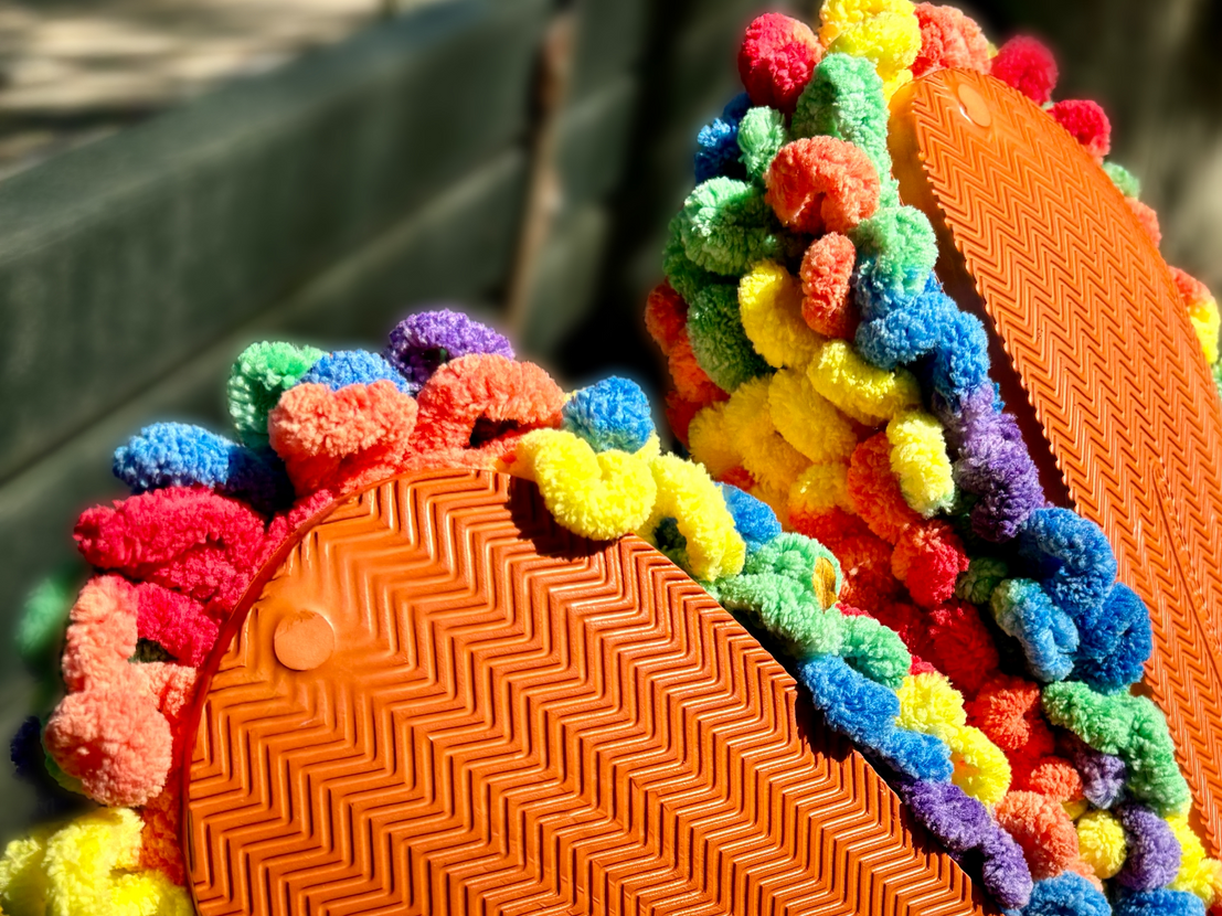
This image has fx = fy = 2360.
- I want to know how far the blue pom pom at (201, 464) is from the camera.
(A) 1518 mm (B) 463 mm (C) 838 mm
- (B)
- I want to know how far the spot at (969, 546) is from the camera.
(A) 516 mm (B) 981 mm
- (A)
- I want to know how far the spot at (989, 213) is from the camera.
(A) 271 mm (B) 145 mm (C) 945 mm (D) 506 mm
- (D)
